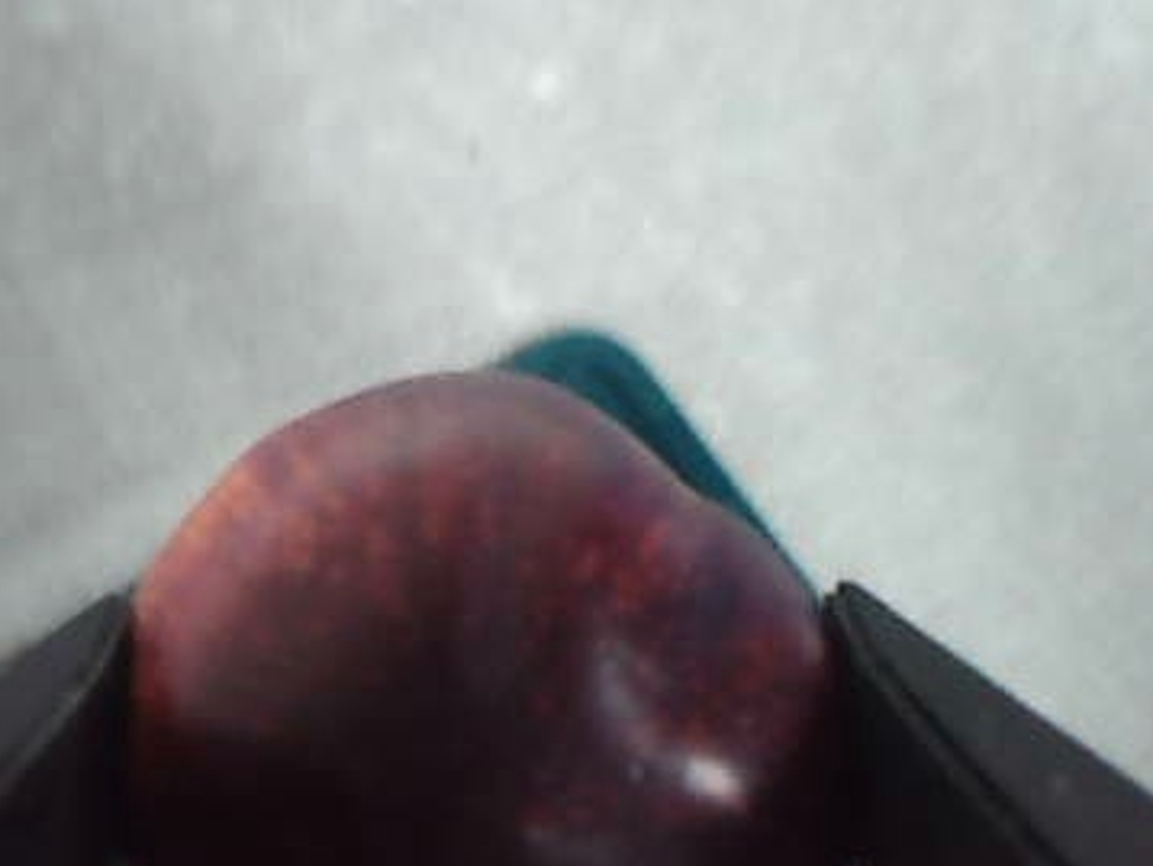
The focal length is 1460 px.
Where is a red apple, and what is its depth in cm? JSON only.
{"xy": [487, 761], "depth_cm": 9.0}
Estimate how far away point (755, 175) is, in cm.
53.1
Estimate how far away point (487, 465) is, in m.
0.103
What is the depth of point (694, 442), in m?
0.480
